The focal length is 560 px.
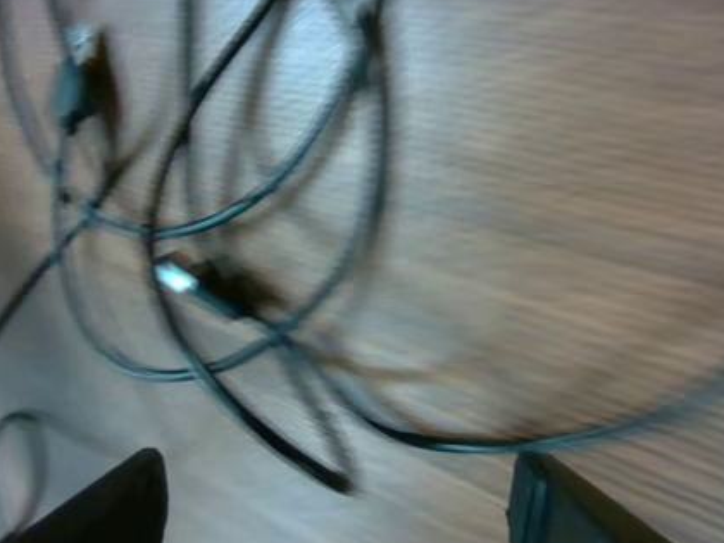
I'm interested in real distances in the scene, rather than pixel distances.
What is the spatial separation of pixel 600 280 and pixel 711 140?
0.034 meters

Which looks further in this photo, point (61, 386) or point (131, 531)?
point (61, 386)

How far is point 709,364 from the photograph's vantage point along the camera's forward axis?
11.5cm

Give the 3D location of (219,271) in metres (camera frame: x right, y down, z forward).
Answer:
(-0.045, 0.000, 0.176)

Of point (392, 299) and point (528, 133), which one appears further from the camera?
point (392, 299)

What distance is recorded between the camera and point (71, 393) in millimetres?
236

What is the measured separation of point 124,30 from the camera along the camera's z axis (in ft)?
0.559

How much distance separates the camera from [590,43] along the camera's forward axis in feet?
0.364

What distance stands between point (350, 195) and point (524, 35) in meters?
0.055

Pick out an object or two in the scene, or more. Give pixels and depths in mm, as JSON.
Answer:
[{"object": "silvery plug", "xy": [176, 281], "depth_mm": 179}]

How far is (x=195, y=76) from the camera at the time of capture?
161 mm

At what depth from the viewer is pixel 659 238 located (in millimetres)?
114

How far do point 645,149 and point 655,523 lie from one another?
0.276 ft

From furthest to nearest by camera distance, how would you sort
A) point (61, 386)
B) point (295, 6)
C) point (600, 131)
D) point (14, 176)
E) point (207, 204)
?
point (61, 386) > point (14, 176) > point (207, 204) > point (295, 6) > point (600, 131)

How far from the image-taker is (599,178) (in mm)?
116

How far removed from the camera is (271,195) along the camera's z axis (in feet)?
0.519

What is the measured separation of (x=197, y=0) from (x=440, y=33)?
0.241 ft

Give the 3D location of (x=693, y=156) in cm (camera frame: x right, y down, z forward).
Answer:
(6.3, -2.2, 10.7)
